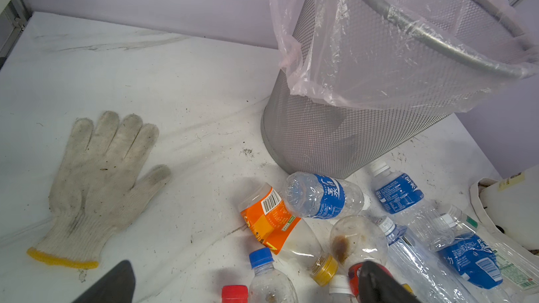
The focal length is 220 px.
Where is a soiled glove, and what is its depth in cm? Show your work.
Location: (99, 199)
Edges: (56, 176), (144, 209)
Span in pixels = √((144 - 56)² + (209 - 176)²) = 94 px
Physical span ≈ 12.5 cm
Depth = focal length · physical span / span in pixels = 220 · 12.5 / 94 = 29.3 cm
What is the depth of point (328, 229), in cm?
38.3
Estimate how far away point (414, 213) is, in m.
0.40
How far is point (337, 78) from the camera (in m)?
0.23
